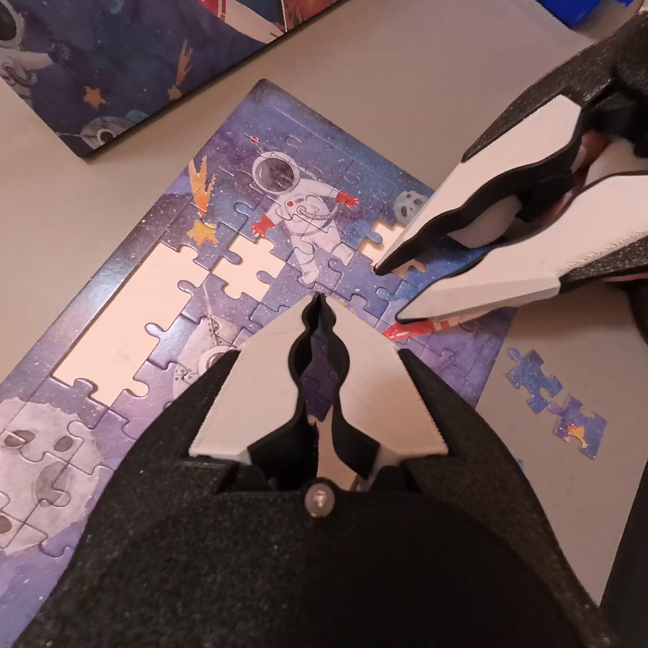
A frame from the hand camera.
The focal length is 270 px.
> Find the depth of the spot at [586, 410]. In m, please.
Looks like 0.174 m.
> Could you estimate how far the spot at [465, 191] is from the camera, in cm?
12.5 cm from the camera.
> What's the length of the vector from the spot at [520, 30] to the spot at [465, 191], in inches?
Around 8.5 in, point to point.
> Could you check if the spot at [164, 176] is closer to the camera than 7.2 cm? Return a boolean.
False
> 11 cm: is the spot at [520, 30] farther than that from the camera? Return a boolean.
True
